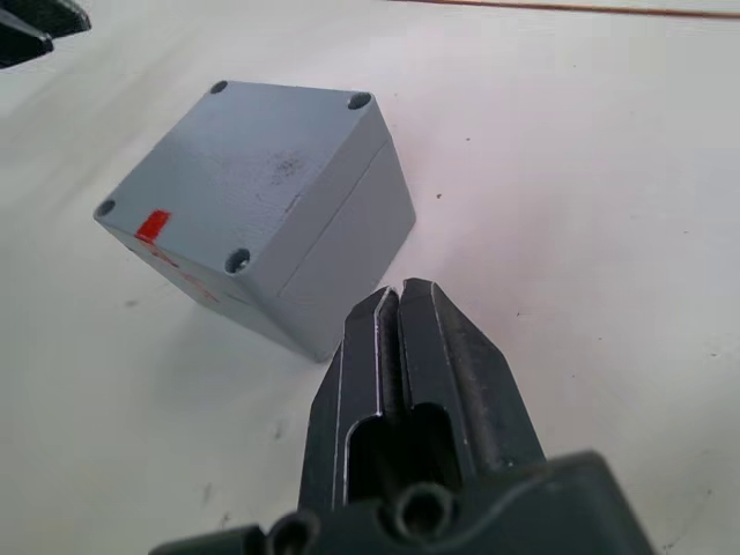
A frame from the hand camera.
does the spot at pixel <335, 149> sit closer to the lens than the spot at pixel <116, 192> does yes
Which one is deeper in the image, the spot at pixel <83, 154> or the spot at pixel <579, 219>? spot at pixel <83, 154>
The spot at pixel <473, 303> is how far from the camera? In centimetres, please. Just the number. 13.5
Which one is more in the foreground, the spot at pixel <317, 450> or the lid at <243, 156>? spot at pixel <317, 450>
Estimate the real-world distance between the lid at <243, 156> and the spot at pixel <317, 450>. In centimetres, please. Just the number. 9.3
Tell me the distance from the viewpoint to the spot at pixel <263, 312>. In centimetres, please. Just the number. 12.0
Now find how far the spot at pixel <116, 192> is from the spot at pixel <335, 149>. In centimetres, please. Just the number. 7.8
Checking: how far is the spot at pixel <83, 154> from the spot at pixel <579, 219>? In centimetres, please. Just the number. 27.8
